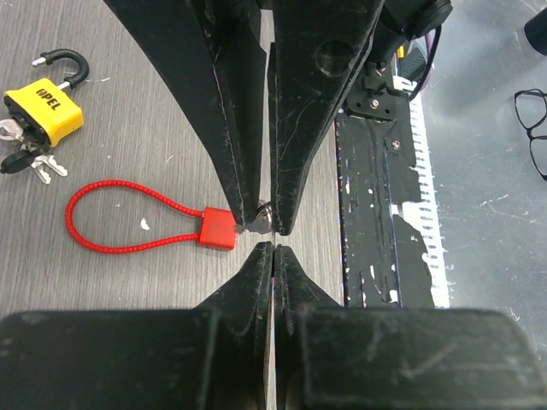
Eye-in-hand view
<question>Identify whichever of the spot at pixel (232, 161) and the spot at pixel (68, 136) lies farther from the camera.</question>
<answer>spot at pixel (68, 136)</answer>
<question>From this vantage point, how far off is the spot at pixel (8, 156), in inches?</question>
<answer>11.7</answer>
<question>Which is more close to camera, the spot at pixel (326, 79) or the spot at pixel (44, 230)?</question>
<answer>spot at pixel (326, 79)</answer>
